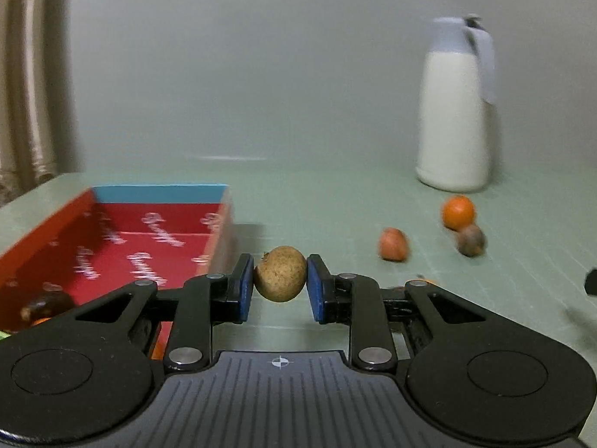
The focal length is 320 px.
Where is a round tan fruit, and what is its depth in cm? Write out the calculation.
Pixel: (280, 273)
Endpoints: (265, 297), (298, 250)
Span in pixels = √((298 - 265)² + (297 - 250)²) = 57 px
Physical span ≈ 2.5 cm
Distance = focal length · physical span / span in pixels = 320 · 2.5 / 57 = 14.0 cm
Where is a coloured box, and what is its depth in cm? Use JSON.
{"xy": [160, 197], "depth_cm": 33.0}
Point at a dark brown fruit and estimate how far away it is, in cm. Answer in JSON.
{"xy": [470, 240], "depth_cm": 27.0}
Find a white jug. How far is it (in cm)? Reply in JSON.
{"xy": [456, 106], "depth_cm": 40.1}
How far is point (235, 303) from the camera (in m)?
0.095
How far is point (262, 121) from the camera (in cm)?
58.1
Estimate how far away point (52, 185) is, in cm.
51.0
